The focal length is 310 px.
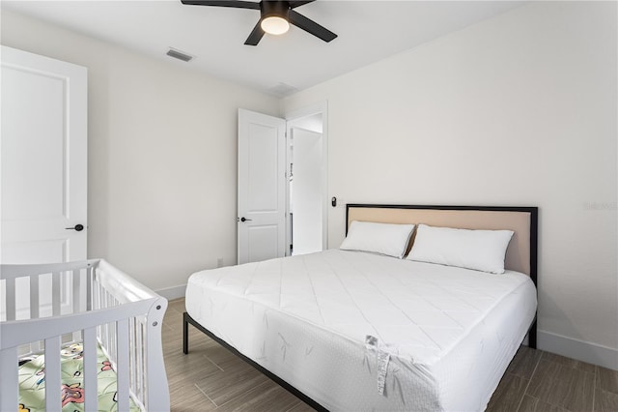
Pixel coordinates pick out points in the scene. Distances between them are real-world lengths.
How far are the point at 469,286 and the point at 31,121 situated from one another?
3.32m

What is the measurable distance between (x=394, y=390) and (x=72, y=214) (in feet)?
9.01

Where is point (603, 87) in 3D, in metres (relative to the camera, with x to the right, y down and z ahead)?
(1.95, -0.79, 2.04)

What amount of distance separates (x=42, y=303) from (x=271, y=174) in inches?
105

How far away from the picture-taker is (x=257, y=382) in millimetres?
1861

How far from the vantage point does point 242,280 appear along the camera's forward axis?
194 centimetres

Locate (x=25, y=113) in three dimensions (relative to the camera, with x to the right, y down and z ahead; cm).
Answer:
(-215, -70, 233)

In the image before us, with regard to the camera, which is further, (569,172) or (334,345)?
(569,172)

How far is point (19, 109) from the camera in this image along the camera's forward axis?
2309mm

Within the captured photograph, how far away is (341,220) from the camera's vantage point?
12.2 feet

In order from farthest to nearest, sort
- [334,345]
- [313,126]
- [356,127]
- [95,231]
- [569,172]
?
[313,126] > [356,127] > [95,231] > [569,172] > [334,345]

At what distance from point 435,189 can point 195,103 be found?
277 centimetres

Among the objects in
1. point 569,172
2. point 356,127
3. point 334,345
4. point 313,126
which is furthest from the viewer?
point 313,126

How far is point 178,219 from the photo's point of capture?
11.3 feet

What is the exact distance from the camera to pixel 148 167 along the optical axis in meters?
3.20

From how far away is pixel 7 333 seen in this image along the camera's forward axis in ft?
2.22

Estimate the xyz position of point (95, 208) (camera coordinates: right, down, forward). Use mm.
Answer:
(-1977, 22, 2844)

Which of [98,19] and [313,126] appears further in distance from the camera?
[313,126]

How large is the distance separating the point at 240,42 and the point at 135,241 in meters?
2.21

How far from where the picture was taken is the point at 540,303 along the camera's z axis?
232 cm

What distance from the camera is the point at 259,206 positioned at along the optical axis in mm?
4078

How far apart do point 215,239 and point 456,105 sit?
2.97 m

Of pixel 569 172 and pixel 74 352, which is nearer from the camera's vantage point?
pixel 74 352
